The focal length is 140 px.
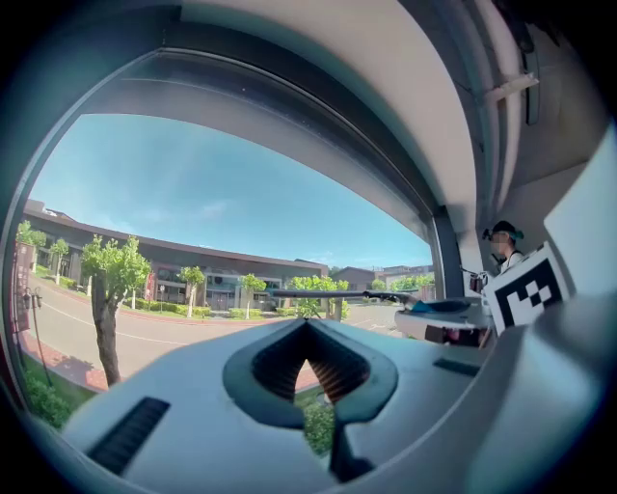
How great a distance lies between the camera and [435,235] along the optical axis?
2.865 feet

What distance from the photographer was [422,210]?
863 millimetres

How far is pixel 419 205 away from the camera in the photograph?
799mm

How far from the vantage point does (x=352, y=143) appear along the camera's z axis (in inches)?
18.33

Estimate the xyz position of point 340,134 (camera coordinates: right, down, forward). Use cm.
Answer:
(12.5, -40.9, 43.5)

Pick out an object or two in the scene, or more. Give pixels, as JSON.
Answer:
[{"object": "person", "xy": [501, 246]}, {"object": "squeegee blade", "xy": [337, 293]}]

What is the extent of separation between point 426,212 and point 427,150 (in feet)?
1.874

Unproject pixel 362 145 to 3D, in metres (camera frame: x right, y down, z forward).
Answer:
(0.212, -0.391, 0.461)

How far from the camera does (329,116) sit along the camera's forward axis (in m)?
0.362

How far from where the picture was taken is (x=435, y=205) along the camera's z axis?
82.2cm

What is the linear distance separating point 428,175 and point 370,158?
15.85 inches

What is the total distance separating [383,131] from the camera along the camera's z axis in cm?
42.2

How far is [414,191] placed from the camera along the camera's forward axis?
0.675m

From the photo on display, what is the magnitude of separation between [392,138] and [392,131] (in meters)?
0.028
